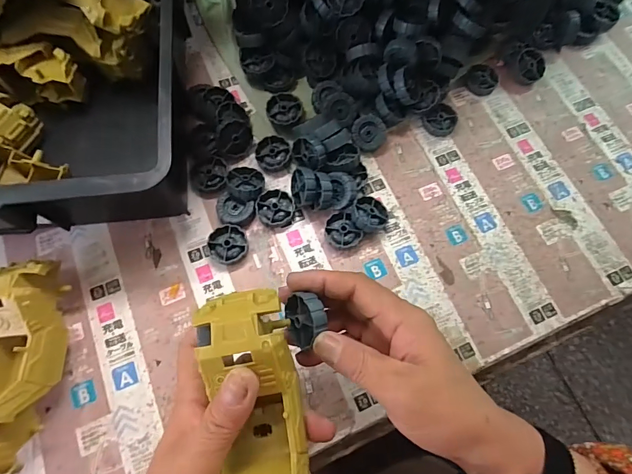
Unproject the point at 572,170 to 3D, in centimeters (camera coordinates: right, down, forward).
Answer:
(28.7, -7.4, 42.3)

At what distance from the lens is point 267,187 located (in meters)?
0.418

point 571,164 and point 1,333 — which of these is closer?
point 1,333

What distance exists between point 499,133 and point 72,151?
474 millimetres

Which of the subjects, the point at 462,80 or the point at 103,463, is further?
the point at 462,80

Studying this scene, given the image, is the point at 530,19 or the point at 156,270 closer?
the point at 156,270

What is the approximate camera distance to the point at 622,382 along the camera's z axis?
3.046 ft

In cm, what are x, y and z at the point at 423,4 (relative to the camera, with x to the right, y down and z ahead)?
(11.7, -25.4, 41.8)

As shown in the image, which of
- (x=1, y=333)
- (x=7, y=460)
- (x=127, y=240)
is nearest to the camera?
(x=7, y=460)

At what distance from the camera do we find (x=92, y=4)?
0.360 metres

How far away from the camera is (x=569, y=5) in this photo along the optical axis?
1.506 ft

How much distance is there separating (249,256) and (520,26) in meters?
0.424

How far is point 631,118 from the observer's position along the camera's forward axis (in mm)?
442

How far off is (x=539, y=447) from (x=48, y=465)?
375 millimetres

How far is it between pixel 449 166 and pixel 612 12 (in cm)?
30.4

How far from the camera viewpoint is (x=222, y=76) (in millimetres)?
467

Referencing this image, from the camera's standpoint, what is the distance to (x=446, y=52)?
42.8 centimetres

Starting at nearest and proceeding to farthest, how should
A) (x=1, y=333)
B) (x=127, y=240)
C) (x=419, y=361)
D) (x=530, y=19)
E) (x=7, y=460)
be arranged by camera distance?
(x=419, y=361), (x=7, y=460), (x=1, y=333), (x=127, y=240), (x=530, y=19)

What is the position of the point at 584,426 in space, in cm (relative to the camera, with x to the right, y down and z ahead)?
(64.6, 45.6, 90.9)

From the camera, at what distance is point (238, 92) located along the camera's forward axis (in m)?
0.457

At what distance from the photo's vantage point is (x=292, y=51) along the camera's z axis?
44.0 centimetres

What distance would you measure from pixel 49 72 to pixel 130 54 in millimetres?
79

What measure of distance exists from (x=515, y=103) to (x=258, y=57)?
12.13 inches
